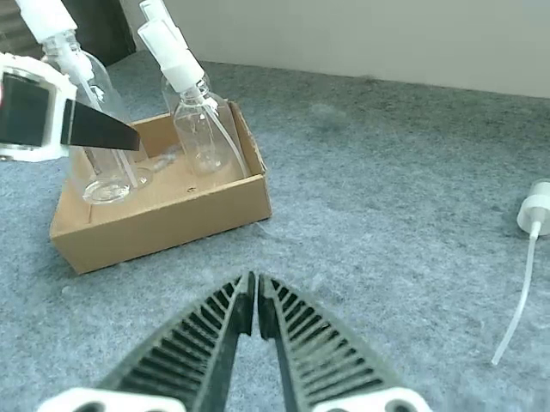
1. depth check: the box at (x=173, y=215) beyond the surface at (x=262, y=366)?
yes
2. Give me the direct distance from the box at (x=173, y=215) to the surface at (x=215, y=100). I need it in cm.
8.7 cm
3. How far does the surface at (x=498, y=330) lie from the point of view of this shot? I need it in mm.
210 mm
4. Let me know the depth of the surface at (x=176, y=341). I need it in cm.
9.4 cm
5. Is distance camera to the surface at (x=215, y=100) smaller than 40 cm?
yes
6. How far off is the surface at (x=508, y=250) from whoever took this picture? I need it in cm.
25.0 cm
